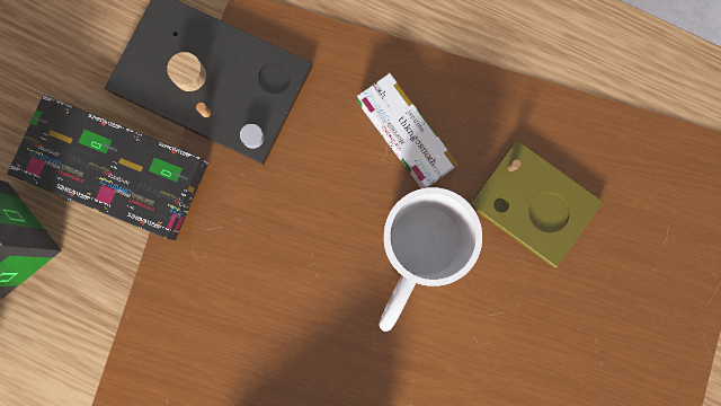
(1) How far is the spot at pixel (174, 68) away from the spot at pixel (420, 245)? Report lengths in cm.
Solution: 23.9 cm
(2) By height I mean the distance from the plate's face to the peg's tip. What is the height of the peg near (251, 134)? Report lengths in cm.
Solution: 1.1 cm
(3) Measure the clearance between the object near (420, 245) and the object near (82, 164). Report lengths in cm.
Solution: 15.2 cm
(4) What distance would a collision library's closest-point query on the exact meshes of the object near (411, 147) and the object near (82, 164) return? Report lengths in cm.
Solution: 13.1 cm
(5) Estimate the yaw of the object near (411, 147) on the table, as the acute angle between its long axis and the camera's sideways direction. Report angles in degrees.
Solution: 54°
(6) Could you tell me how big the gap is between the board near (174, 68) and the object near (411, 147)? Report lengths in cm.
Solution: 4.7 cm
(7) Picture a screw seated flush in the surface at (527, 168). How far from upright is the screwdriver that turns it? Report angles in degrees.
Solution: 0°
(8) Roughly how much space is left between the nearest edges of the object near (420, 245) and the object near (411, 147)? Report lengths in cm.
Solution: 0.7 cm
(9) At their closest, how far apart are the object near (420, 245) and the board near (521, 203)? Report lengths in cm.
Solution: 1.3 cm
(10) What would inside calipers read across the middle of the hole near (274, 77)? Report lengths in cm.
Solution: 2.7 cm
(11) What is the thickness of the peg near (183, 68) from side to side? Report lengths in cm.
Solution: 2.6 cm
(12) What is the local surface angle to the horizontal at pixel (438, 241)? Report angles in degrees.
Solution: 0°
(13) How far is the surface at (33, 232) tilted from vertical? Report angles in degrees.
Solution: 0°
